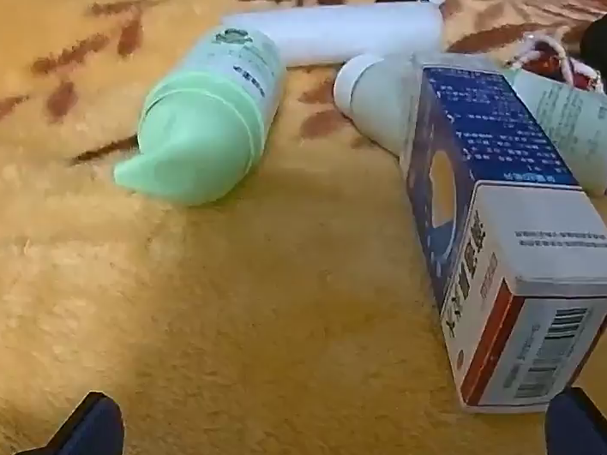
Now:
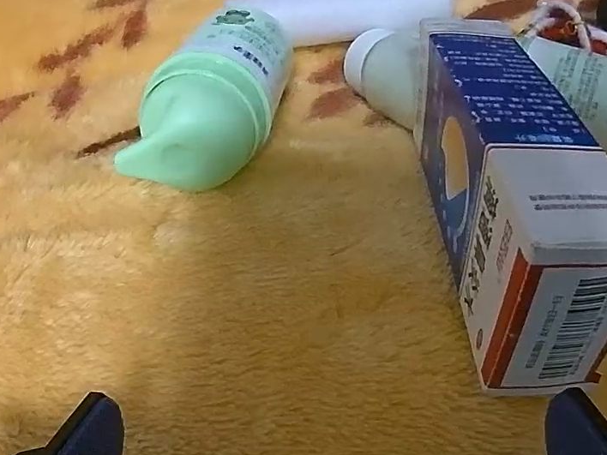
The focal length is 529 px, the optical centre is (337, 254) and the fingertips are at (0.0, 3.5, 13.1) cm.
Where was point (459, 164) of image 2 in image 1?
[446, 196]
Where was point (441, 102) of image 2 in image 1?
[430, 134]
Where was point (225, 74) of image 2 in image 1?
[223, 94]
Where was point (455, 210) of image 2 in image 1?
[440, 238]
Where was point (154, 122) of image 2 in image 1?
[153, 137]
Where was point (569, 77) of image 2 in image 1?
[551, 111]
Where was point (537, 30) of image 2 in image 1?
[522, 63]
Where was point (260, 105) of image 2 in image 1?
[255, 125]
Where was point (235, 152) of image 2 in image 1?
[229, 170]
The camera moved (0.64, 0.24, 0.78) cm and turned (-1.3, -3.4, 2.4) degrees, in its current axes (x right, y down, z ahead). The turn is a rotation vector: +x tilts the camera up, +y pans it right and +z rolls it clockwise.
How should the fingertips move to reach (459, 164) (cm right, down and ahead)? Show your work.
Same point in image 1: (446, 196)
Lens distortion: small
With the camera's turn undone = (446, 196) rotated by (1.3, 3.4, -2.4) degrees = (477, 178)
Parallax in x = 477 - 459 = 18 px
Pixels from centre = 477 - 337 = 140 px
Depth = (focal length * move right - pixels from centre * move ahead) / parallax = (529 * 0.64 - 140 * 0.78) / 18 = (338.56 - 109.2) / 18 = 229.36 / 18 = 12.7 cm
Right of the camera = (x - centre x) * depth / focal length = (459 - 337) * 12.7 / 529 = 2.9 cm
Down from the camera = (y - centre y) * depth / focal length = (164 - 254) * 12.7 / 529 = -2.2 cm
Offset = (right, down, depth) - fingertips = (2.9, -2.2, 12.7) - (0.0, 3.5, 13.1) = (2.9, -5.7, -0.4) cm
Would the fingertips close on that exact spot? no
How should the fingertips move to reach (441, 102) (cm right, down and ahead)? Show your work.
Same point in image 1: (430, 134)
Lens distortion: small
With the camera's turn undone = (430, 134) rotated by (1.3, 3.4, -2.4) degrees = (458, 115)
Parallax in x = 458 - 441 = 17 px
Pixels from centre = 458 - 337 = 121 px
Depth = (focal length * move right - pixels from centre * move ahead) / parallax = (529 * 0.64 - 121 * 0.78) / 17 = (338.56 - 94.38) / 17 = 244.18 / 17 = 14.4 cm
Right of the camera ≈ 3.0 cm
Down from the camera ≈ -4.3 cm
Offset = (right, down, depth) - fingertips = (3.0, -4.3, 14.4) - (0.0, 3.5, 13.1) = (3.0, -7.8, 1.3) cm
Would the fingertips close on that exact spot? no
